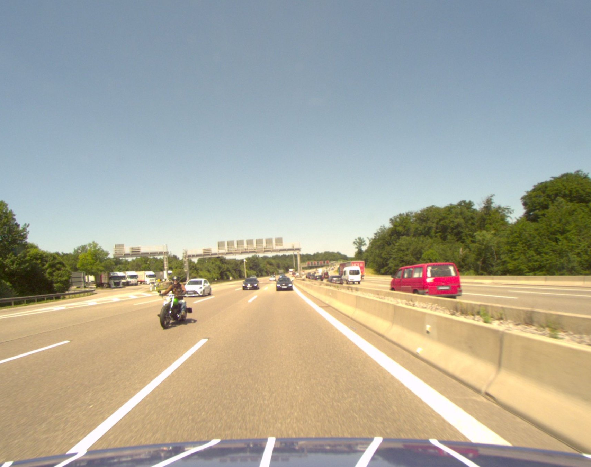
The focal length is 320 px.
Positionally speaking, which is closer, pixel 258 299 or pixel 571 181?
pixel 258 299

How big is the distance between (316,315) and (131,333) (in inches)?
266

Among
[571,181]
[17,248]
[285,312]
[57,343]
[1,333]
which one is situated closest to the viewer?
[57,343]

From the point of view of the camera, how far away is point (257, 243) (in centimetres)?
6263

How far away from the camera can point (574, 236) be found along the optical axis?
67490 millimetres

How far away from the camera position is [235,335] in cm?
853

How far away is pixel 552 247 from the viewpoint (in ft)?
232

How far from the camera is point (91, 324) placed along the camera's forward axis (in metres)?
10.8

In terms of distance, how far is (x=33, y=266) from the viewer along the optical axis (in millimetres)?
37449

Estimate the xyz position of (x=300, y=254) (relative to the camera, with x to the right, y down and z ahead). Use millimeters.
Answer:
(490, 4367, 61929)

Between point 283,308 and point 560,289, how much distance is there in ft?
70.1

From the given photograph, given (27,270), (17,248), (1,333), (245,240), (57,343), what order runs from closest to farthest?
(57,343)
(1,333)
(17,248)
(27,270)
(245,240)

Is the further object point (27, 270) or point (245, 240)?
point (245, 240)

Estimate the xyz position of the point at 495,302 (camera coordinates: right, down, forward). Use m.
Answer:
(7.00, 2.53, 11.54)

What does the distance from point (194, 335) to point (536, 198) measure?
320ft

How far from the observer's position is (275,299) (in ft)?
70.0

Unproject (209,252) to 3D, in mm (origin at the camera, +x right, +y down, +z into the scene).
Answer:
(-17698, 3903, 62350)

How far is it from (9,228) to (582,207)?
361 ft

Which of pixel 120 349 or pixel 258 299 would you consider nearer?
pixel 120 349

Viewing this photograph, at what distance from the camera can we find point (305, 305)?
1692 cm

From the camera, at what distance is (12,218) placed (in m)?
33.4

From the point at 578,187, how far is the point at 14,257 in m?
110

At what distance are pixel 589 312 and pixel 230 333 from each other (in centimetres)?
1285
